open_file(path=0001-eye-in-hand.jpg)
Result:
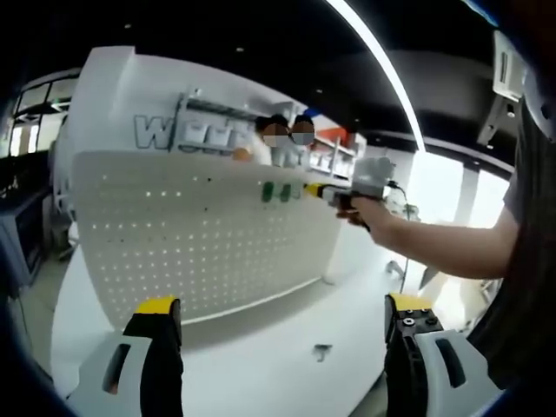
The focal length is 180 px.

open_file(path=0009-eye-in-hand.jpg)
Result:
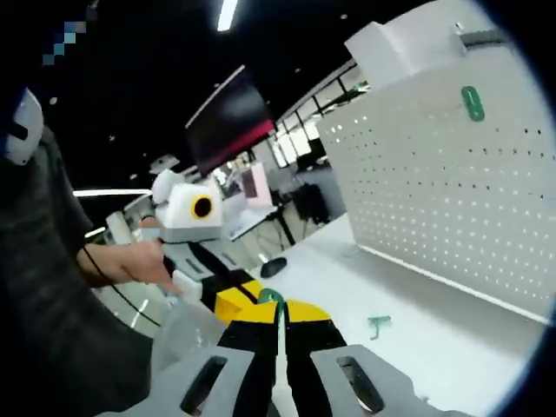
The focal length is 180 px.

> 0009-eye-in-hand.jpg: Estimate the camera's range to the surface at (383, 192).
33.3 centimeters.
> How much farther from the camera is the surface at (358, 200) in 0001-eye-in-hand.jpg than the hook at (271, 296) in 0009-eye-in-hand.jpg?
17.4 centimeters.
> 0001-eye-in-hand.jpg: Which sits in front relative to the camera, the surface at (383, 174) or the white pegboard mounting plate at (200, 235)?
The surface at (383, 174).
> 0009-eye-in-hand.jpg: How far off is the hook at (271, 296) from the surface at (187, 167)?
585.1 centimeters.
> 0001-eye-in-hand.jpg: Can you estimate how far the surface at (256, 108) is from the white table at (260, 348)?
326.5 centimeters.
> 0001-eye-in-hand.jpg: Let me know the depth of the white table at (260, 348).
33.0 centimeters.
